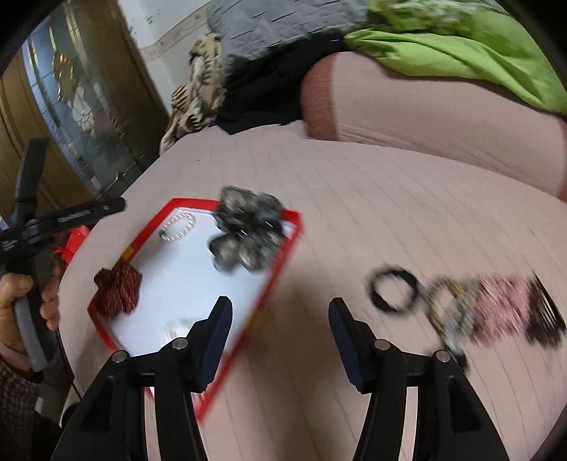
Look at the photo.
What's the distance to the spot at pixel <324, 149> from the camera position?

0.412 m

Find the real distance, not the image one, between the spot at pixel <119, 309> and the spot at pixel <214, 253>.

0.173 m

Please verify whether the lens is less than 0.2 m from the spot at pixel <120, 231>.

no

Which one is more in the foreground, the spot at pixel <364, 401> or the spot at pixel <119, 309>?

the spot at pixel <364, 401>

